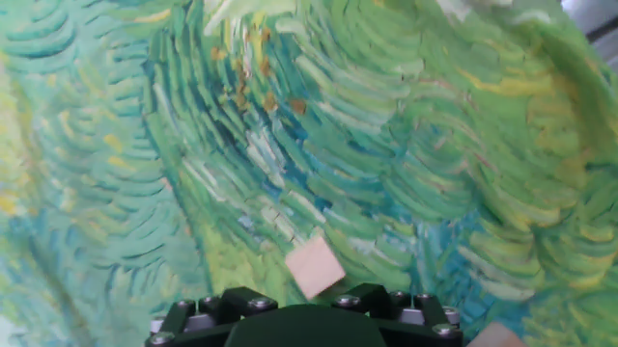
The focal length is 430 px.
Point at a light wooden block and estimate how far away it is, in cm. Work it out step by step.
Pixel: (312, 261)
Endpoints: (300, 246), (328, 287)
Size in pixels = √((328 - 300)² + (287 - 246)²) = 50 px
Actual size ≈ 3.2 cm
Depth = focal length · actual size / size in pixels = 430 · 3.2 / 50 = 27.5 cm
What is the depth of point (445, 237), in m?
0.320
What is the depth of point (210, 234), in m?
0.316
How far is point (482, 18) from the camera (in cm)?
32.7
